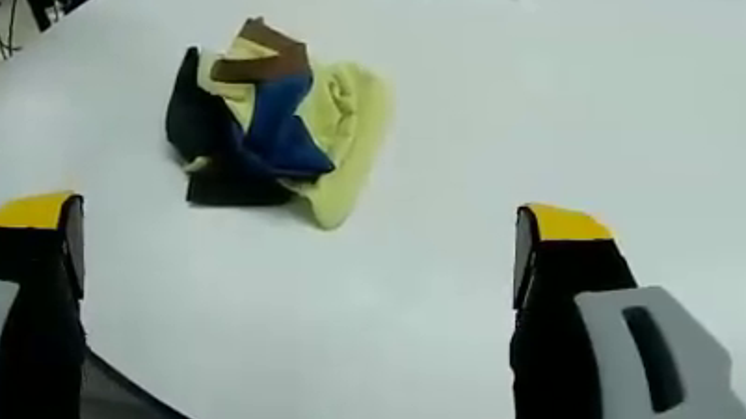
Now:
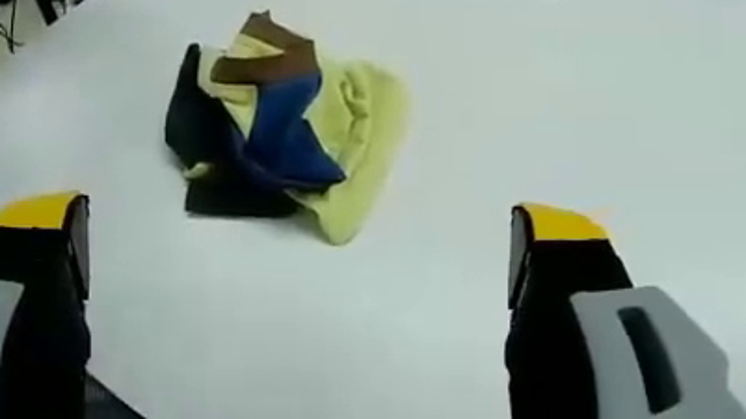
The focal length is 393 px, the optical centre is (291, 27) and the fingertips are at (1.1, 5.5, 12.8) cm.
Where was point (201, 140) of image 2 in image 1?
[202, 136]
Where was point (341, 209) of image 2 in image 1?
[331, 196]
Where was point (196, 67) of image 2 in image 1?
[195, 69]
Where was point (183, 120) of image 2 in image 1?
[184, 117]
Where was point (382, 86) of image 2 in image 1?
[366, 86]
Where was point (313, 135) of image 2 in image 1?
[305, 129]
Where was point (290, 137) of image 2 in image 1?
[283, 131]
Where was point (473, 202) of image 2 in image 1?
[461, 195]
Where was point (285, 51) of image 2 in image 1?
[279, 52]
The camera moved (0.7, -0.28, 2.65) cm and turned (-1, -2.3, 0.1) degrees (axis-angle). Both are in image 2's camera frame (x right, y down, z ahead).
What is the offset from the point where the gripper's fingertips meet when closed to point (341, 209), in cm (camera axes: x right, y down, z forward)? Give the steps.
Same point in image 1: (331, 196)
Lens distortion: too large to triangulate
Depth by eye ~ 25.6 cm
Right of the camera ~ 3.5 cm
Down from the camera ~ 12.9 cm
Offset = (right, down, depth) - fingertips = (3.5, 12.9, 25.6) - (1.1, 5.5, 12.8) = (2.4, 7.4, 12.8) cm
Would the fingertips close on that exact spot? no
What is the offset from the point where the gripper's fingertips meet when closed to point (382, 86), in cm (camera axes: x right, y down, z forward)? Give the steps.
Same point in image 1: (366, 86)
Lens distortion: small
Without the rotation = (366, 86) rotated by (1, 2.3, -0.1) degrees = (382, 79)
Parallax in y = 79 - 86 = -7 px, too small to triangulate
Depth by eye ~ 36.3 cm
Right of the camera ~ 8.6 cm
Down from the camera ~ 5.6 cm
Offset = (right, down, depth) - fingertips = (8.6, 5.6, 36.3) - (1.1, 5.5, 12.8) = (7.5, 0.1, 23.5) cm
Would the fingertips close on that exact spot? no
